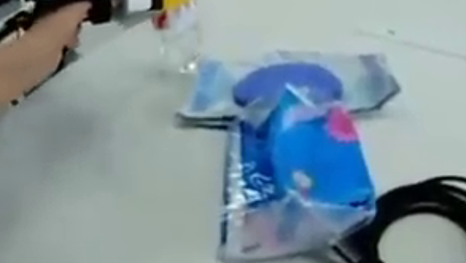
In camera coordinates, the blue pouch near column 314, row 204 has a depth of 7 inches.
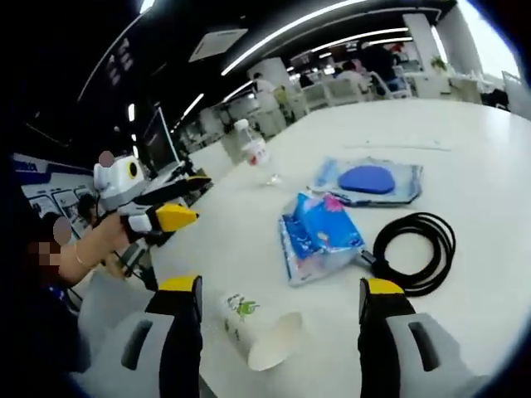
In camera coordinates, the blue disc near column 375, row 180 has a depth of 11 inches.
